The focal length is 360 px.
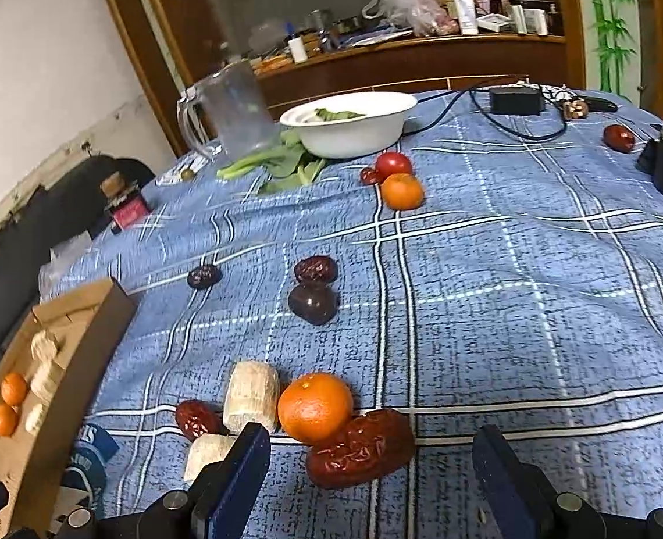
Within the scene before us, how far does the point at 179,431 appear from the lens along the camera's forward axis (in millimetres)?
175

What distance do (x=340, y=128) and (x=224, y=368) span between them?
25.3 cm

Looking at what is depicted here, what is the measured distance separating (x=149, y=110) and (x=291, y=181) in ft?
5.143

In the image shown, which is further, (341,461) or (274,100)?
(274,100)

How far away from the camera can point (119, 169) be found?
1.202m

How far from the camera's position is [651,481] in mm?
79

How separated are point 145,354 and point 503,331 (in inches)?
9.63

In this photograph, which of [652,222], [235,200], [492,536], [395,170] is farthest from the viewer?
[235,200]

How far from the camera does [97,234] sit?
1.089 metres

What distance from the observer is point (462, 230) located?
23.2 centimetres

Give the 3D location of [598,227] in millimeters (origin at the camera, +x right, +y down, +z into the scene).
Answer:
(181, -39, 197)

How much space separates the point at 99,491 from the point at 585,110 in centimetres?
63.1

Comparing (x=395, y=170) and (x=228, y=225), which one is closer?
(x=395, y=170)

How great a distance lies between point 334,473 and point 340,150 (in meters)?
0.320

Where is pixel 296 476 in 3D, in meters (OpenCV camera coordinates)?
(-0.018, 0.091, 0.139)

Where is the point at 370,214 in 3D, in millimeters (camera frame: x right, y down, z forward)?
(30, -44, 279)

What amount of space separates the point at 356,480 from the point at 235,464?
56 millimetres

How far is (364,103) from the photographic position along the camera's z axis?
1.371ft

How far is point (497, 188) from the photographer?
0.263m

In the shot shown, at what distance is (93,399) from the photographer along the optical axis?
0.736 feet

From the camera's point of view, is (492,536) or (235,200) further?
(235,200)

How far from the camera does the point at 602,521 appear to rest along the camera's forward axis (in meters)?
0.048

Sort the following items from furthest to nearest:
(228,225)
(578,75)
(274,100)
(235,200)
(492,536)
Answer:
(274,100) → (578,75) → (235,200) → (228,225) → (492,536)
